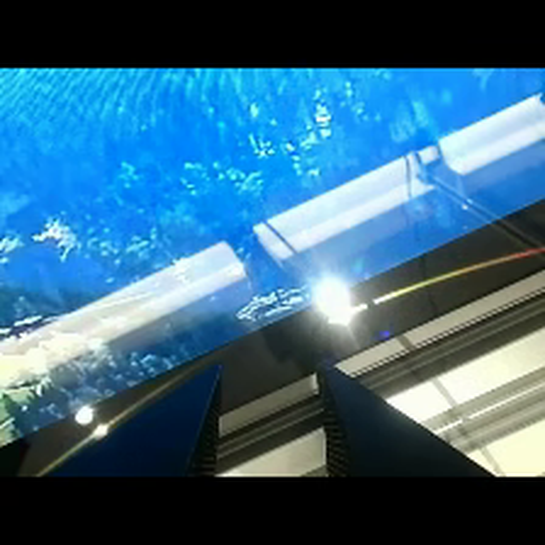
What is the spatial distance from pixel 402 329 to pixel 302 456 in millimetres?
90

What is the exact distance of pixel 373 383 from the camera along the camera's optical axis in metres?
0.297

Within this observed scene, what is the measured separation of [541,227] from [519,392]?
9.3 cm

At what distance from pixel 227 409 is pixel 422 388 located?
10.1 centimetres

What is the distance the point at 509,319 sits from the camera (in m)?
0.289

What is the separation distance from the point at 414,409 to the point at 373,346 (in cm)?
4.7

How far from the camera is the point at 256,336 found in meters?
0.281

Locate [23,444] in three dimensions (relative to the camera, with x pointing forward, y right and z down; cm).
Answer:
(29.3, -11.6, 8.1)

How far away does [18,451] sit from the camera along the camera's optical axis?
0.294 metres

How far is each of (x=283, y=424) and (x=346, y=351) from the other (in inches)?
2.12

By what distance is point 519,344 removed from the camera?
0.296 meters

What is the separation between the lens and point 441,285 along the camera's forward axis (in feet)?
0.910

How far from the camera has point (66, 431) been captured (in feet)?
0.963

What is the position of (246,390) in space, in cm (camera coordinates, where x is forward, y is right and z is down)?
(29.5, -0.4, 5.5)

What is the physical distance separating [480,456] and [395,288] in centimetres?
11.9

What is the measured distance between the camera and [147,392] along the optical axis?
28.8cm

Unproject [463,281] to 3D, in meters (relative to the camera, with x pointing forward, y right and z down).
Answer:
(0.277, 0.099, 0.000)

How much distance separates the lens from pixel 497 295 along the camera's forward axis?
0.927 ft
